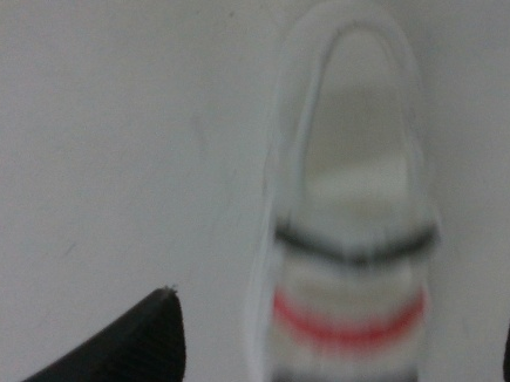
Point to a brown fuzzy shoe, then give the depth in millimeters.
not found
Find a shoe and give the pixel.
<348, 251>
